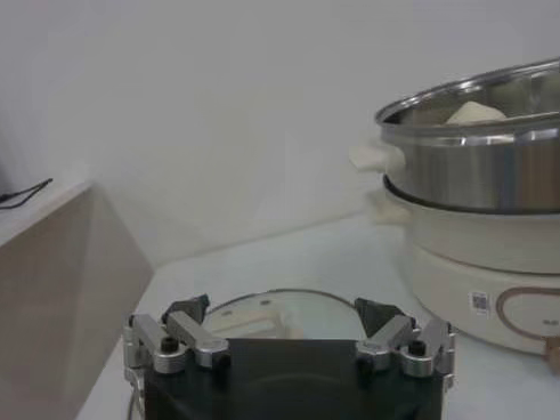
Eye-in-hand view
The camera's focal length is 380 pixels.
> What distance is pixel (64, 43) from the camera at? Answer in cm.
61.6 centimetres
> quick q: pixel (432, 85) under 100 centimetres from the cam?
yep
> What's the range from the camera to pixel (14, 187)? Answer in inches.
27.4 inches
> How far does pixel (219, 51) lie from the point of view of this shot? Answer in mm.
621 millimetres
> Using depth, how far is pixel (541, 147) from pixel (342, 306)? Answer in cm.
28.8 centimetres
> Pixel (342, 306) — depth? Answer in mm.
472 millimetres
